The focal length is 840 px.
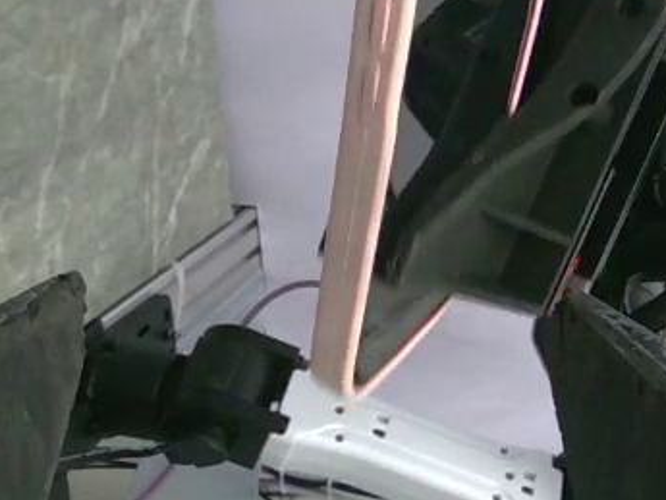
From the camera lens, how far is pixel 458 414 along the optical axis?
850 mm

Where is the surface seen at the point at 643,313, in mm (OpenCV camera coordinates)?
(132, 27, 352)

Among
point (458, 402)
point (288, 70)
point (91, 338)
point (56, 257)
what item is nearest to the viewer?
point (56, 257)

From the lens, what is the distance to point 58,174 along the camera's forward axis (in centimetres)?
56.1

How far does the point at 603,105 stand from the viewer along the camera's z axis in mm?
225

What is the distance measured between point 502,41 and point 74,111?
42.2cm

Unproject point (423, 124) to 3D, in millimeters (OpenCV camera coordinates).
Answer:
(23, -31, 205)

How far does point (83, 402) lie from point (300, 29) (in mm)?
385

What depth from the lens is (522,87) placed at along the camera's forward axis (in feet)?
0.740

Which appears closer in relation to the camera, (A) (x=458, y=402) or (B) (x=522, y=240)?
(B) (x=522, y=240)

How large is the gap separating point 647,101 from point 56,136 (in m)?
0.417

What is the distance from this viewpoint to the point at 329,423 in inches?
21.33

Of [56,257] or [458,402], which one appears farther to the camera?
[458,402]

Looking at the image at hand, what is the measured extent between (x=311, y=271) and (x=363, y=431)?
0.341 m

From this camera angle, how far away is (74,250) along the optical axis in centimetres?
58.6

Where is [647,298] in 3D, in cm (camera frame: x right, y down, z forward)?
(13.6, 2.0, 35.8)

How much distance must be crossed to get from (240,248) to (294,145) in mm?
115

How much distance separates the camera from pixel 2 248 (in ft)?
1.694

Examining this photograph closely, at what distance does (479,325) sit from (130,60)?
1.332 feet

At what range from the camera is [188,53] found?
28.03 inches

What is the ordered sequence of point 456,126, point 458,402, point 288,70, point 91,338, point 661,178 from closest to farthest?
point 456,126, point 661,178, point 91,338, point 288,70, point 458,402

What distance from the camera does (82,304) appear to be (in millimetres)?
150
